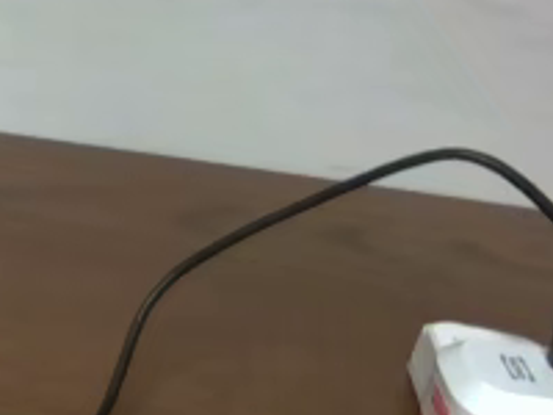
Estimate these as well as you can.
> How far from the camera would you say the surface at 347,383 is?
roughly 42.9 cm
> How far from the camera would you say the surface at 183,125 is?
roughly 61.8 cm
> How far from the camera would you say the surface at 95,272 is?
roughly 46.9 cm
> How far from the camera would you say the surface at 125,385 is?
roughly 38.9 cm
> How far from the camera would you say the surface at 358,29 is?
roughly 59.9 cm
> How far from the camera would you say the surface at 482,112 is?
roughly 63.1 cm
